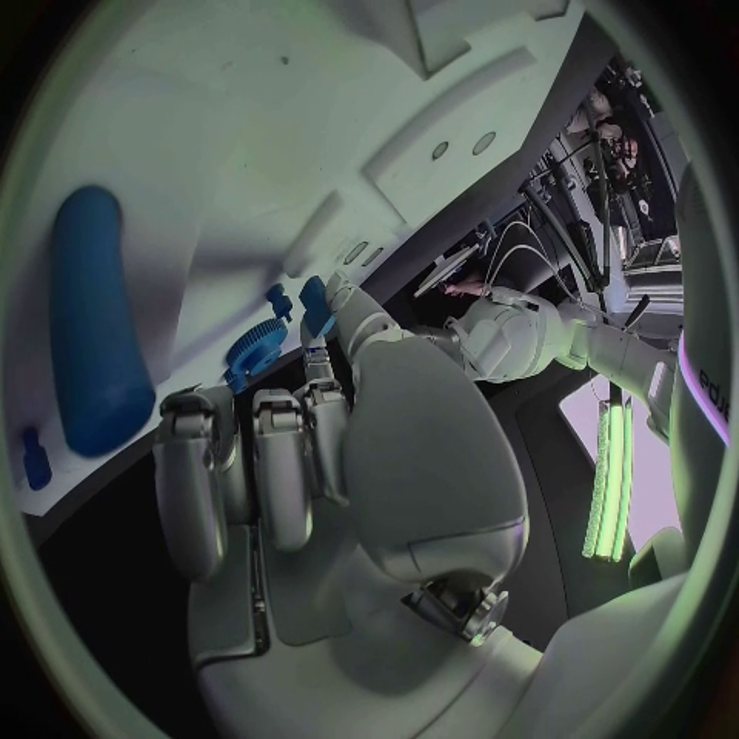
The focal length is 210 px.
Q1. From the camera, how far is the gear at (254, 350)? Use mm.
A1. 161 mm

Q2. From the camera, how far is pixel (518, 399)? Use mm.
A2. 2172 mm

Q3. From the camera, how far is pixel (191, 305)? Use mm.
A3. 76 mm

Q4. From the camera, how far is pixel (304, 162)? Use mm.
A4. 61 mm

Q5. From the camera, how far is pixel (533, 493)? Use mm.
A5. 1176 mm

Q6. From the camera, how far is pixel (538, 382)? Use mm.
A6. 2121 mm

